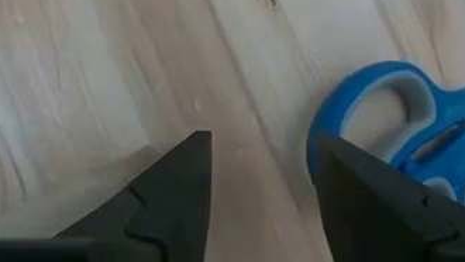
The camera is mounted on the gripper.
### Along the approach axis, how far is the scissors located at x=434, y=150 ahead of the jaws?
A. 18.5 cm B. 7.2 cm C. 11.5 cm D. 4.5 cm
D

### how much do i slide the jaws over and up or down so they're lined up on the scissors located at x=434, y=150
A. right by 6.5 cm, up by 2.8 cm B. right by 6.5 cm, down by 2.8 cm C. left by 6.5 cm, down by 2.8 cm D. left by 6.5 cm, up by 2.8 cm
B

